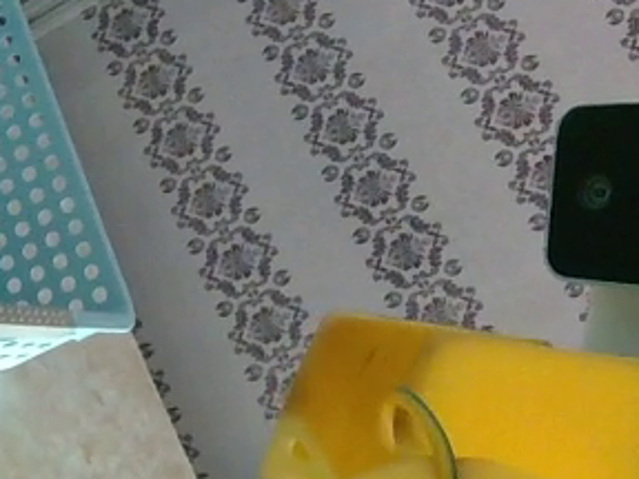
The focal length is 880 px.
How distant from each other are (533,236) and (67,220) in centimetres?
35.2

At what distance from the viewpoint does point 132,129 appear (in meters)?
0.80

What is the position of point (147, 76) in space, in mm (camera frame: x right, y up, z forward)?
(-150, 146, 796)

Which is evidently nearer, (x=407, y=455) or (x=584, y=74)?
(x=407, y=455)

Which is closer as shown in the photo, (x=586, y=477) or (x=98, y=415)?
(x=586, y=477)

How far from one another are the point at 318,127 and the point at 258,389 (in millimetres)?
225

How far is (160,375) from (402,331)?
0.67m

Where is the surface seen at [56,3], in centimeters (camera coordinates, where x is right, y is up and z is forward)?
(-23.2, 21.2, 80.4)

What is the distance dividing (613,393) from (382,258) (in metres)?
0.61

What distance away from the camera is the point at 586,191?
193 millimetres

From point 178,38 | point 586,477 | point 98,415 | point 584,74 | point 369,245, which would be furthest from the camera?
point 178,38

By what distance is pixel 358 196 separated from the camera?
2.404 ft

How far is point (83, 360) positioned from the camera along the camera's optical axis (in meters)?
0.61

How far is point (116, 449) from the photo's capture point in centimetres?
59.7

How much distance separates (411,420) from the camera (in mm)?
115

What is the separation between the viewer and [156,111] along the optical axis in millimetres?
791

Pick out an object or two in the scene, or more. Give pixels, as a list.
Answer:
- yellow cable (424,431)

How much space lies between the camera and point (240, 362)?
75.5 cm
